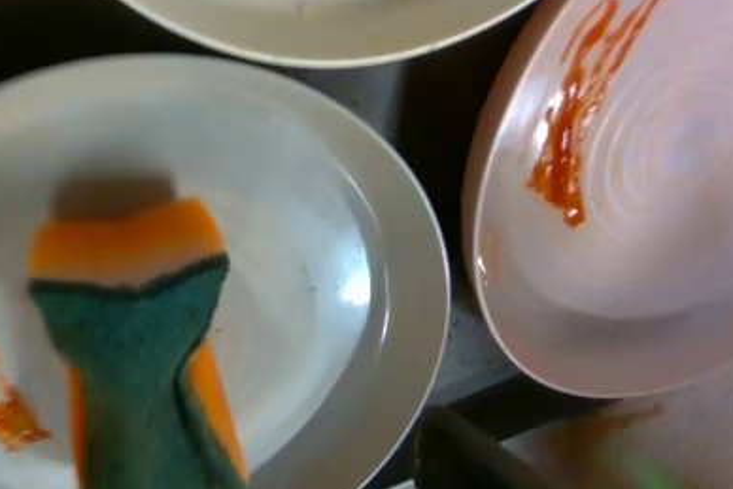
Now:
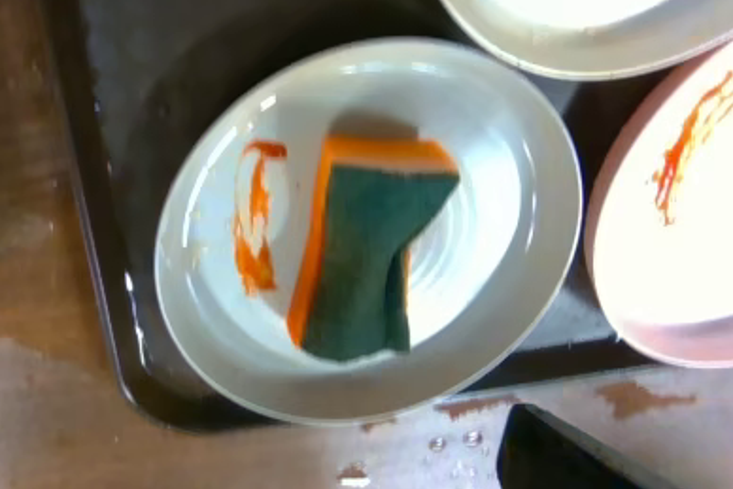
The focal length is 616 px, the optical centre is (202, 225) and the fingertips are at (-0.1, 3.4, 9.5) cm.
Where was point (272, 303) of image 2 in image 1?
[52, 452]
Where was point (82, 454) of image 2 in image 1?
out of view
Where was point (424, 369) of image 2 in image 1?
out of view
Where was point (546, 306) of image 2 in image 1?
[432, 380]
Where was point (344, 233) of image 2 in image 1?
[87, 378]
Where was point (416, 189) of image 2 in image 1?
[159, 304]
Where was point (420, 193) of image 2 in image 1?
[168, 305]
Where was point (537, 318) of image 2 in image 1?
[425, 395]
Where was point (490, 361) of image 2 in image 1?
[373, 465]
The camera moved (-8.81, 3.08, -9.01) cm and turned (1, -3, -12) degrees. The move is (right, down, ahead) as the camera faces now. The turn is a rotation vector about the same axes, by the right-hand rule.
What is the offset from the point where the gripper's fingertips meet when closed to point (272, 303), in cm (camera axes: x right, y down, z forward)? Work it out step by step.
Same point in image 1: (52, 452)
Lens distortion: small
Corrected for the turn = (52, 452) rotated by (-1, 3, 12) degrees = (40, 428)
Disparity in x = 40 - 272 = -232 px
Pixels from centre = 40 - 202 = -162 px
Depth = (focal length · move right - pixels from centre · move ahead) / disparity = (616 · (-8.81) - (-162) · (-9.01)) / (-232) = (-5426.96 - 1459.62) / (-232) = -6886.58 / (-232) = 29.7 cm
Right of the camera = (x - centre x) · depth / focal length = (272 - 202) · 29.7 / 616 = 3.4 cm
Down from the camera = (y - centre y) · depth / focal length = (303 - 225) · 29.7 / 616 = 3.8 cm
Offset = (right, down, depth) - fingertips = (3.4, 3.8, 29.7) - (-0.1, 3.4, 9.5) = (3.5, 0.4, 20.2) cm
Between the fingers? no
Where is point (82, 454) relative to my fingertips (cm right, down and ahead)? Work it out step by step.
Same point in image 1: out of view, so can't triangulate
Estimated depth ≈ 33.1 cm
Right of the camera = (x - centre x) · depth / focal length = (82 - 202) · 33.1 / 616 = -6.4 cm
Down from the camera = (y - centre y) · depth / focal length = (454 - 225) · 33.1 / 616 = 12.3 cm
Offset = (right, down, depth) - fingertips = (-6.4, 12.3, 33.1) - (-0.1, 3.4, 9.5) = (-6.3, 8.9, 23.6) cm
Between the fingers? no
